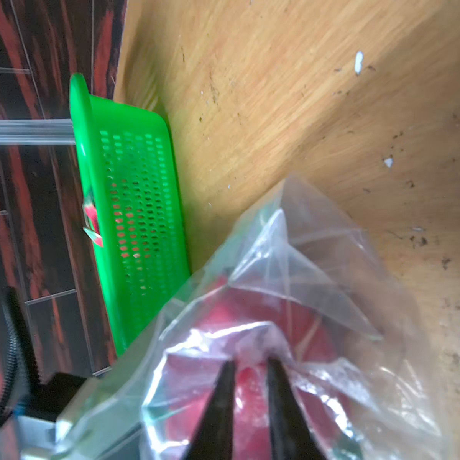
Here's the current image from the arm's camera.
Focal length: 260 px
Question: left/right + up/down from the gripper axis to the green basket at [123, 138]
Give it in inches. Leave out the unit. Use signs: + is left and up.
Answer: (5.4, 1.7)

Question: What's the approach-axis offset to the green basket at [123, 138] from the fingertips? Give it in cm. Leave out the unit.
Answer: 23.1

